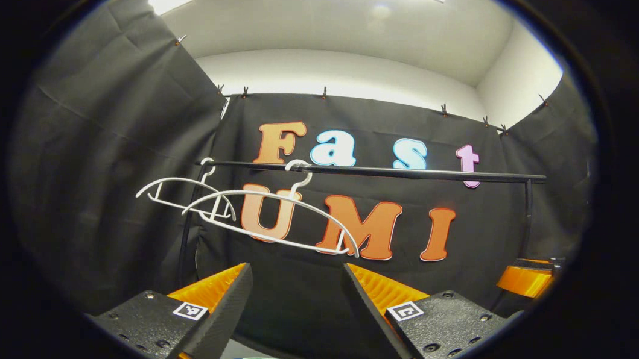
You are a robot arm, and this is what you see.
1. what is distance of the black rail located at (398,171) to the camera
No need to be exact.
That's 31 centimeters.
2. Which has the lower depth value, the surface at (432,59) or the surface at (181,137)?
the surface at (181,137)
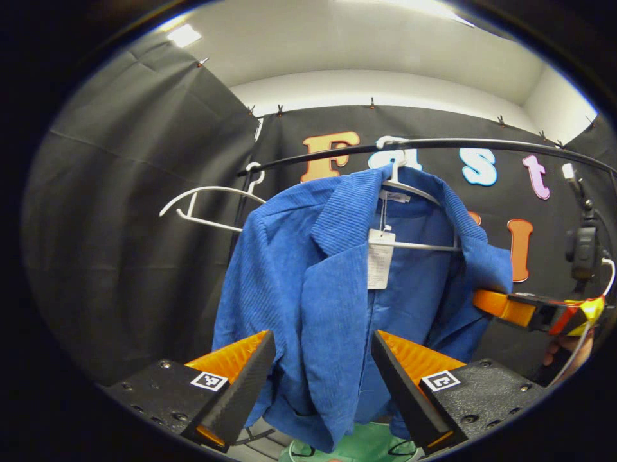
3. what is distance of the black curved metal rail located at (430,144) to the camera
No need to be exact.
That's 24 centimeters.
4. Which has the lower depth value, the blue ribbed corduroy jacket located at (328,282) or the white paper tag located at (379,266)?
the blue ribbed corduroy jacket
